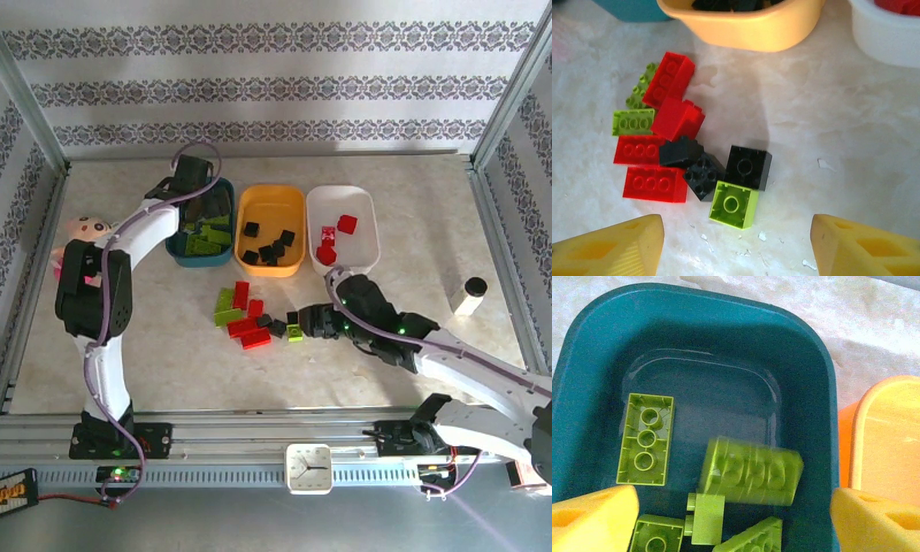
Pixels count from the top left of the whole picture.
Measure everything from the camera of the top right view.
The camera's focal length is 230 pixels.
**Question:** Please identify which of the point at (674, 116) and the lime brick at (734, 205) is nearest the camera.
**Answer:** lime brick at (734, 205)

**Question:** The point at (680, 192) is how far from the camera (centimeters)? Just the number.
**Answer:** 21.1

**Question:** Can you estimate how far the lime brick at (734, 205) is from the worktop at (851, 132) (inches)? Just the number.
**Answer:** 4.4

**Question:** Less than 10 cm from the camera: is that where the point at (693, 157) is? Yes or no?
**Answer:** No.

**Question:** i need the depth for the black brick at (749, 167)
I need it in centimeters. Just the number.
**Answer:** 18.4

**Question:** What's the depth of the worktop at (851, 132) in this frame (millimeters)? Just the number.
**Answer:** 182

